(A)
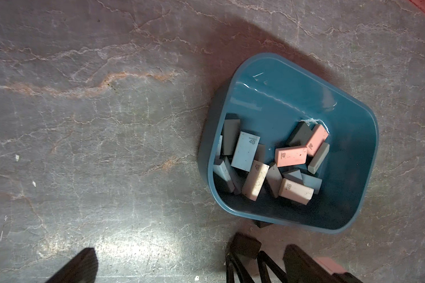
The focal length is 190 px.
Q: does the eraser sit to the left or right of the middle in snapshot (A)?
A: right
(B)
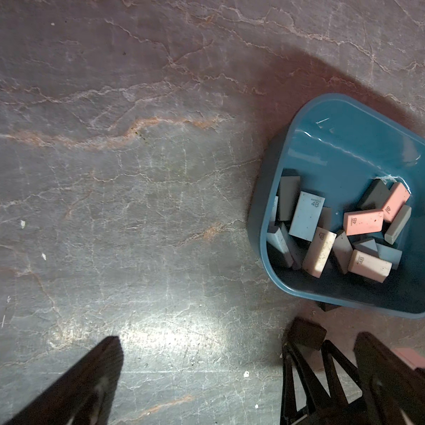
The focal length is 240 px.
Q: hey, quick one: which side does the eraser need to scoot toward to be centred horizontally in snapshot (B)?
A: left
